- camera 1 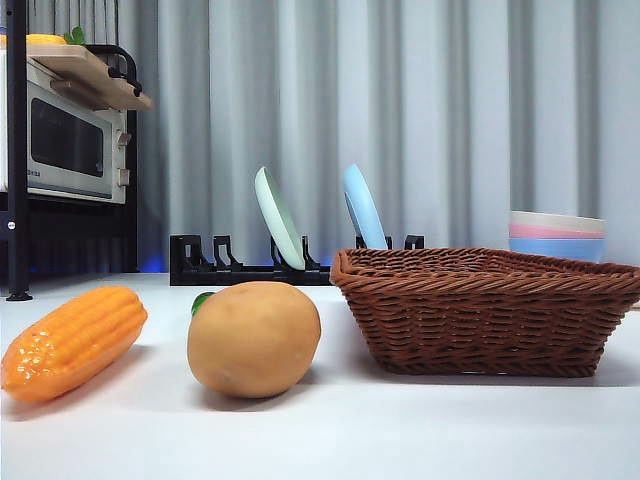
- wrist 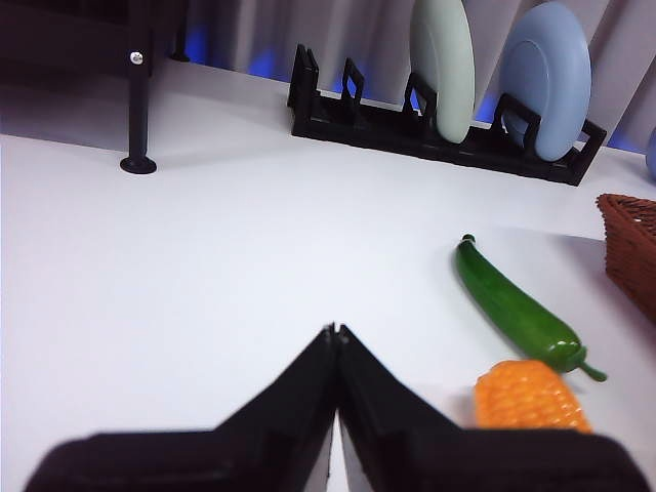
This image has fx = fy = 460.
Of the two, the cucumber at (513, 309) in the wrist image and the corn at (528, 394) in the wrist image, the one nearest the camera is the corn.
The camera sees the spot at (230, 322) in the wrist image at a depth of 28 centimeters.
